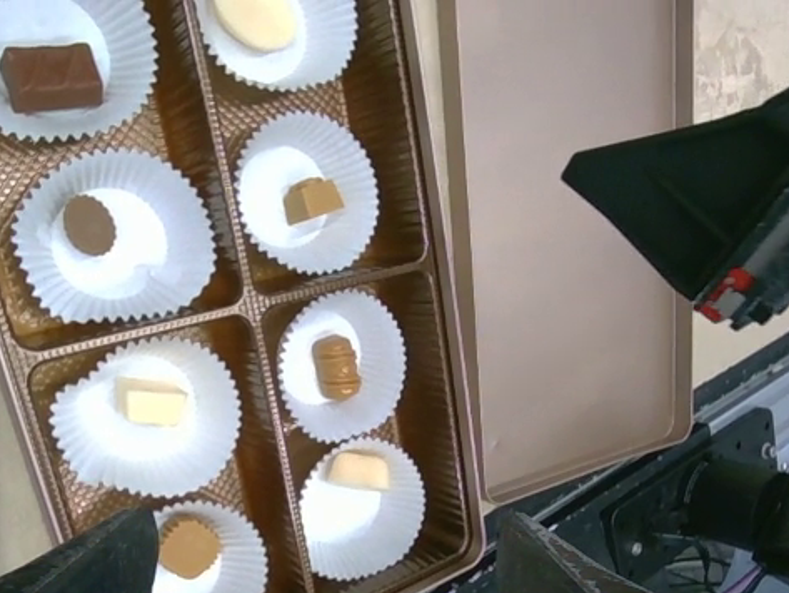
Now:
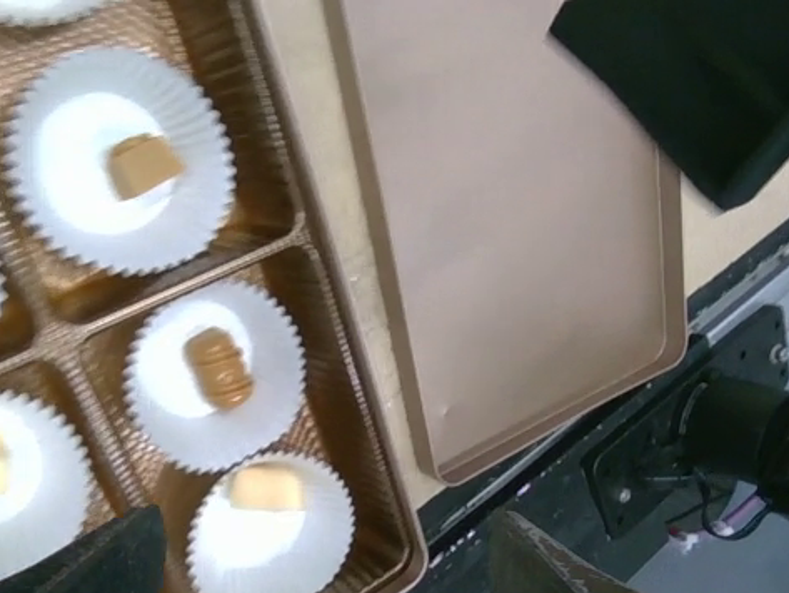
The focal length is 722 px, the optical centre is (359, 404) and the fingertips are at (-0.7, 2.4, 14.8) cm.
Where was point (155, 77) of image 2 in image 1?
[336, 139]
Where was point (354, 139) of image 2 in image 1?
[452, 212]
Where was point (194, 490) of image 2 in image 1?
[312, 453]
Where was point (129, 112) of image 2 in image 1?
[308, 163]
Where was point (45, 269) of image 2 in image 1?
[247, 255]
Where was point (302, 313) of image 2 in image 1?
[409, 329]
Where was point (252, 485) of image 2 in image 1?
[350, 464]
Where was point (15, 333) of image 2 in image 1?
[220, 294]
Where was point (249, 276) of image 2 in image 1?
[377, 291]
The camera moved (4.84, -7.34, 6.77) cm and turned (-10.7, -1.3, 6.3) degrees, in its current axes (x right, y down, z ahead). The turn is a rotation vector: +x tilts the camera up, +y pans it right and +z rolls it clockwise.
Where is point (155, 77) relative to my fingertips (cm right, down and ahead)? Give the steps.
In image 1: (336, 139)
Lens distortion: small
Corrected for the turn = (336, 139) rotated by (10.7, 1.3, -6.3) degrees = (312, -23)
Shift in x = 312 - 155 = 157 px
Pixels from centre = 312 - 359 = -47 px
Depth = (focal length × move right - pixels from centre × move ahead) / shift = (722 × 4.84 - (-47) × 6.77) / 157 = (3494.48 - (-318.19)) / 157 = 3812.67 / 157 = 24.3 cm
Right of the camera = (x - centre x) × depth / focal length = (155 - 359) × 24.3 / 722 = -6.9 cm
Down from the camera = (y - centre y) × depth / focal length = (77 - 404) × 24.3 / 722 = -11.0 cm
Offset = (right, down, depth) - fingertips = (-6.9, -11.0, 24.3) - (-0.7, 2.4, 14.8) = (-6.2, -13.4, 9.5) cm
Between the fingers? no
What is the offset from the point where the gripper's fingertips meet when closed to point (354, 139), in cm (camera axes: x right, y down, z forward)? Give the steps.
In image 1: (452, 212)
Lens distortion: small
Corrected for the turn = (452, 212) rotated by (10.7, 1.3, -6.3) degrees = (445, 47)
Shift in y = 47 - 139 = -92 px
Pixels from centre = 47 - 404 = -357 px
Depth = (focal length × move down - pixels from centre × move ahead) / shift = (722 × (-7.34) - (-357) × 6.77) / (-92) = (-5299.48 - (-2416.89)) / (-92) = -2882.59 / (-92) = 31.3 cm
Right of the camera = (x - centre x) × depth / focal length = (354 - 359) × 31.3 / 722 = -0.2 cm
Down from the camera = (y - centre y) × depth / focal length = (139 - 404) × 31.3 / 722 = -11.5 cm
Offset = (right, down, depth) - fingertips = (-0.2, -11.5, 31.3) - (-0.7, 2.4, 14.8) = (0.5, -13.9, 16.5) cm
Between the fingers? no
